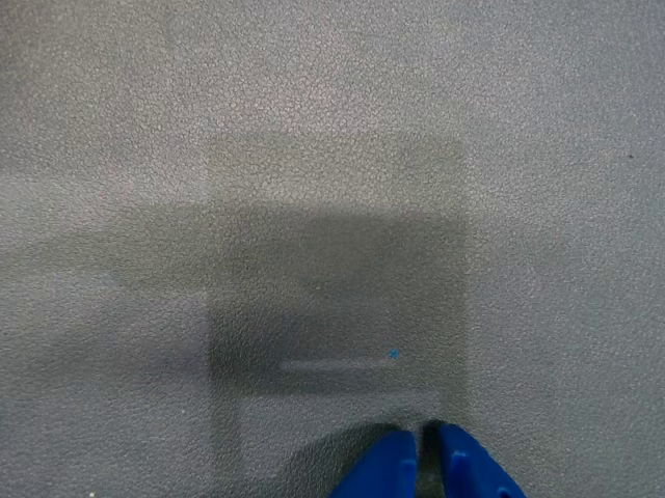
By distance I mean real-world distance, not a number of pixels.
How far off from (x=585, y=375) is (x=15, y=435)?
0.109 metres

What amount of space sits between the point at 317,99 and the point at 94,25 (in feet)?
0.137

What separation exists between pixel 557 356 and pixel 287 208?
0.202ft

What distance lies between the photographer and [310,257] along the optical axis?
6.8 cm

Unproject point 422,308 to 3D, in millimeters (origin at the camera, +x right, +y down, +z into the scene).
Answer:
(18, 11, 70)

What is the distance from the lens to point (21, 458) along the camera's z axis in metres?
0.063

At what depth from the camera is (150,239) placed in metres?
0.065

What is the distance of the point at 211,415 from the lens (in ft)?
0.218

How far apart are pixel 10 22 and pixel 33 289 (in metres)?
0.049

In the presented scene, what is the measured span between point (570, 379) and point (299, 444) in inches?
2.19

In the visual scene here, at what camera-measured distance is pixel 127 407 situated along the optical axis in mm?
65

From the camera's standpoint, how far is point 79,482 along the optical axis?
0.211ft

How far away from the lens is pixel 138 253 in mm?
65

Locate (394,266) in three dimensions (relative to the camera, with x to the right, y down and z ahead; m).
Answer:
(0.012, 0.002, 0.069)

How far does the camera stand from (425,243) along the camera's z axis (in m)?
0.070

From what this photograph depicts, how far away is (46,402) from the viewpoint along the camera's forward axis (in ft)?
0.209

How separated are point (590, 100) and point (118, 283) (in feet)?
0.320

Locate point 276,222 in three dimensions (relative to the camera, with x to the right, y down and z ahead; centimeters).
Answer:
(-1.0, -0.6, 6.7)
